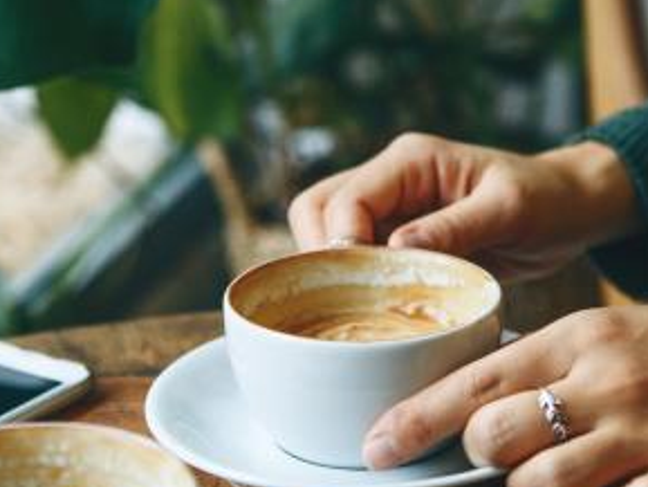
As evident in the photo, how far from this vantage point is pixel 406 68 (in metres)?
2.30

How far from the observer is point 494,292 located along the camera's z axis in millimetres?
715

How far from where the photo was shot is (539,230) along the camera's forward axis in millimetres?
939

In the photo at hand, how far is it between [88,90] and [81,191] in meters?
1.06

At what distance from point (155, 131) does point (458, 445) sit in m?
2.10

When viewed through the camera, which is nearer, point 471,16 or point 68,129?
point 68,129

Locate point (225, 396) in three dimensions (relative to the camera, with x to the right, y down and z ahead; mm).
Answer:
(-57, 89, 766)

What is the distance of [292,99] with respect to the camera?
2.11 meters

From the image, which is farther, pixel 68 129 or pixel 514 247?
pixel 68 129

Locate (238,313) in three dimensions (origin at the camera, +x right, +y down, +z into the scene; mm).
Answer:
(-45, 37, 706)

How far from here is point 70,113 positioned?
4.62ft

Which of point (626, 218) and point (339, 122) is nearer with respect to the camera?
point (626, 218)

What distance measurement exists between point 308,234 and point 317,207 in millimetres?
20

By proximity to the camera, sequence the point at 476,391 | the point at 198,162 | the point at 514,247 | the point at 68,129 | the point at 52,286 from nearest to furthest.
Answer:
the point at 476,391, the point at 514,247, the point at 68,129, the point at 52,286, the point at 198,162

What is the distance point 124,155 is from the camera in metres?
2.64

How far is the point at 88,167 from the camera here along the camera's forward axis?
259 cm

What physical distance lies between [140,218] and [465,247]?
165 centimetres

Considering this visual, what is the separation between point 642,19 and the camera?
1.47 metres

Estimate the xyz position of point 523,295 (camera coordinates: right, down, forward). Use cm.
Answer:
(15, 4, 98)

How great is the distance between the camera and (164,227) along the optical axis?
256 cm

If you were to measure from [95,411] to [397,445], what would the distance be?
240mm

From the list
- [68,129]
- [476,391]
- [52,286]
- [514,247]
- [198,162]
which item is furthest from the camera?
[198,162]

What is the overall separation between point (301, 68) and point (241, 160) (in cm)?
73
